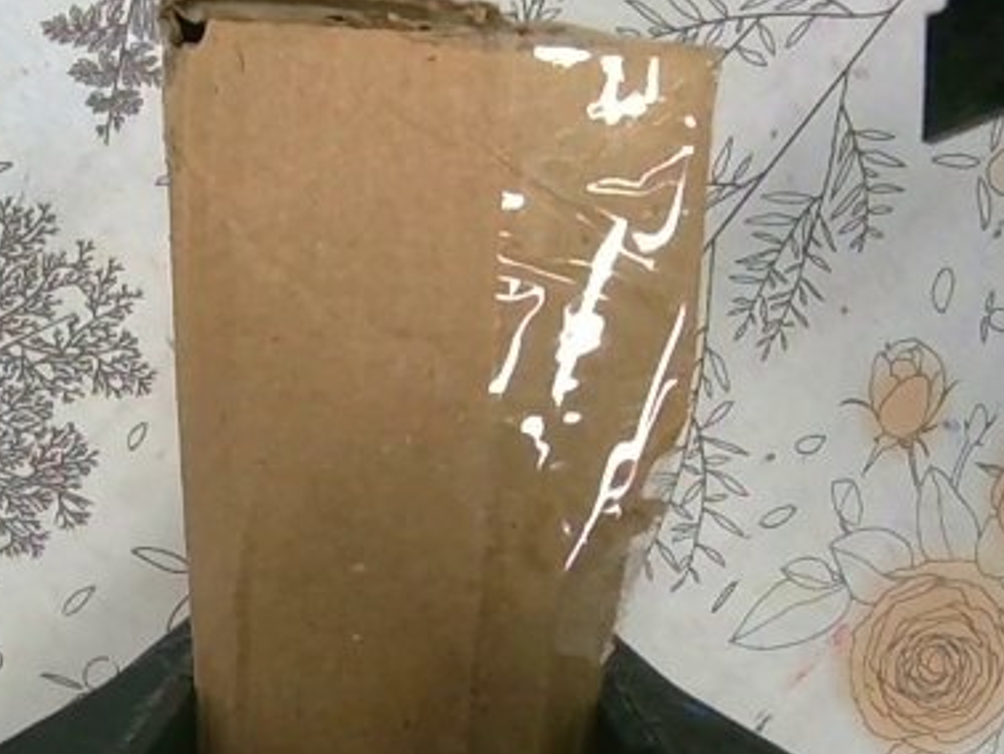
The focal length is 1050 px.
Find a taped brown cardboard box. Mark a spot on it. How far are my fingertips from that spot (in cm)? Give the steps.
Where the fingertips would meet: at (397, 621), depth ≈ 14.9 cm
Taped brown cardboard box: at (442, 200), depth ≈ 9.7 cm
Ahead = object depth − fingertip depth = 9.7 − 14.9 = -5.2 cm
Right of the fingertips ≈ 0.5 cm
Down from the fingertips ≈ -4.5 cm
Total distance = √(ahead² + right² + down²) = √((-5.2)² + 0.5² + (-4.5)²) = 6.9 cm
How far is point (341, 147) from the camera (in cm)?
9.6
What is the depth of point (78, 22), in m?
0.181
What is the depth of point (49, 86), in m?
0.182
